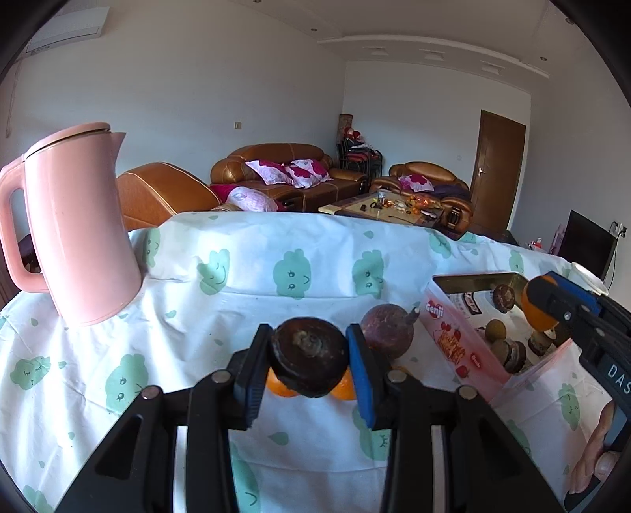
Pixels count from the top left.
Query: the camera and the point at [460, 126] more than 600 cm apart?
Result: no
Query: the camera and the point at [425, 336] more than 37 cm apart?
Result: no
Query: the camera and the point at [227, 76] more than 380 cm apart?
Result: no
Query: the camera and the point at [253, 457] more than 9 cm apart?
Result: yes
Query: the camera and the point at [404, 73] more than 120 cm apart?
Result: yes
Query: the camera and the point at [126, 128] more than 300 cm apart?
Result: no
